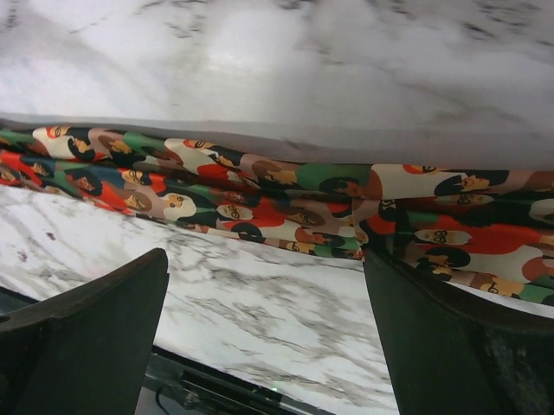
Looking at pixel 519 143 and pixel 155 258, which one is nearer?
pixel 519 143

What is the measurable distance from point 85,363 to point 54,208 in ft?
0.621

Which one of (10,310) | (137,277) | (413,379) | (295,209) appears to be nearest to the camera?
(413,379)

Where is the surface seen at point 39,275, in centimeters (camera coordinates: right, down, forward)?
(-23.6, 6.5, 33.1)

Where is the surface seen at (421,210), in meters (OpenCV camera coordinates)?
(0.051, 0.000, 0.121)

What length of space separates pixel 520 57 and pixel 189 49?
104 millimetres

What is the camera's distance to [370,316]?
0.187m

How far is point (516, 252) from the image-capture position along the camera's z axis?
0.117 meters

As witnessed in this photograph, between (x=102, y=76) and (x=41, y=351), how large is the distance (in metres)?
0.118

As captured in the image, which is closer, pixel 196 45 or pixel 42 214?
pixel 196 45

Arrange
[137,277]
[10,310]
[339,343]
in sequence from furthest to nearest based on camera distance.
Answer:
[10,310]
[339,343]
[137,277]

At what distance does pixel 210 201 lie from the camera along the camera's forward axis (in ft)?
0.496

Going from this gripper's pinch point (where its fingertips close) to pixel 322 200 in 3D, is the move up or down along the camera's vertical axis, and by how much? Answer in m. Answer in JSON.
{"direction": "up", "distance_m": 0.023}

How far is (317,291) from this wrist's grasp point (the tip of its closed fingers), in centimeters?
5.4

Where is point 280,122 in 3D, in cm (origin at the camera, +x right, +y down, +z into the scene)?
(0.0, -3.3, 12.9)

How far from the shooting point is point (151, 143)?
0.150 m

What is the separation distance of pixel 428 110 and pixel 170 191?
111 millimetres

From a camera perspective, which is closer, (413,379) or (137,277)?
(413,379)

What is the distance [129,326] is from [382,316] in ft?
0.282

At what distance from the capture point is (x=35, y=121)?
0.180 metres

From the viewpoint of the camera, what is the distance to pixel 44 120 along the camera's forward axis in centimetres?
17.7

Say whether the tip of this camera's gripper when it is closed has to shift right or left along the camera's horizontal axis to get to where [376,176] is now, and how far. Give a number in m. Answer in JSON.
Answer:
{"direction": "right", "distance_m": 0.040}

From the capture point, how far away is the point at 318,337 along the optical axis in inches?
8.62

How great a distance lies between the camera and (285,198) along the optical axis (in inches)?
5.49

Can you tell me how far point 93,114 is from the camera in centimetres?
16.1

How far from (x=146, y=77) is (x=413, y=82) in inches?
4.01

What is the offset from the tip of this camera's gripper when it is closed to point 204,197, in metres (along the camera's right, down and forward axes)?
(-0.027, -0.025, 0.002)
